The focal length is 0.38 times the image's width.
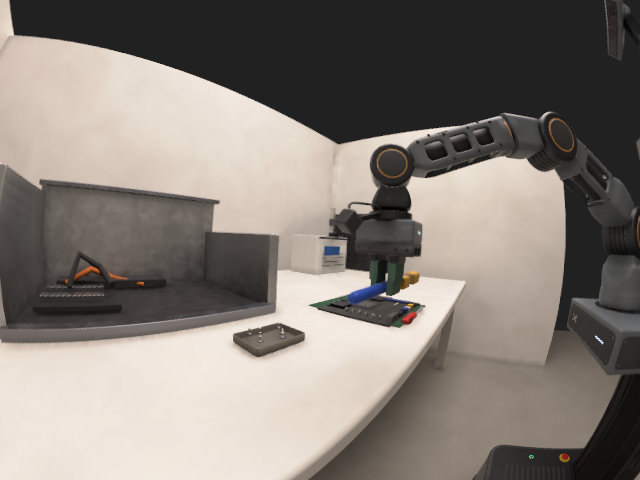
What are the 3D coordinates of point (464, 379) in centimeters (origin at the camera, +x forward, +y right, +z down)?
(136.5, 106.7, 103.1)

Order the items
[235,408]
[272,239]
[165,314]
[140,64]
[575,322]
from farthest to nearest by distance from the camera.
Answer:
1. [140,64]
2. [272,239]
3. [165,314]
4. [575,322]
5. [235,408]

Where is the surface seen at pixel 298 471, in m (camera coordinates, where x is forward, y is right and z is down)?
(0.180, -0.024, 0.254)

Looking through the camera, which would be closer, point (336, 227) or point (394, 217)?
point (394, 217)

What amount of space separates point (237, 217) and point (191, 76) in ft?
3.886

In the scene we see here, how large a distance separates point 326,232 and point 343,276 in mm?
1052

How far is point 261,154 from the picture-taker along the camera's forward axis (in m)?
1.946

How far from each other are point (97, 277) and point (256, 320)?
66.8 centimetres

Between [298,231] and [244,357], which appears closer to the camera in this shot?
[244,357]

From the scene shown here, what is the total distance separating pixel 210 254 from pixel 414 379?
157.6 cm

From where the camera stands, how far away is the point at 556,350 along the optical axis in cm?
140.8

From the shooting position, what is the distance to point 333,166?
107.67 inches

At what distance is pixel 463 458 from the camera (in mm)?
650

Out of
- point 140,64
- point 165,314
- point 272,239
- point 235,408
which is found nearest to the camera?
point 235,408

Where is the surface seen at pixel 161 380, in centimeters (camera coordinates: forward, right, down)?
(29.8, -26.6, 23.5)

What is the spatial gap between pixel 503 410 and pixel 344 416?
1.470 metres

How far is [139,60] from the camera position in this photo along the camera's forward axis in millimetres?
1001

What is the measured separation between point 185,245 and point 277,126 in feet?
4.979

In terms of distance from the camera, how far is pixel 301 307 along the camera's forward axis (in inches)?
33.95

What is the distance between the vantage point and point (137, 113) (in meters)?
1.101

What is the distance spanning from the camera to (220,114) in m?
1.595

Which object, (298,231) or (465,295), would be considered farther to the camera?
(298,231)

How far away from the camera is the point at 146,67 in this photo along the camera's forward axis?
1.058 metres
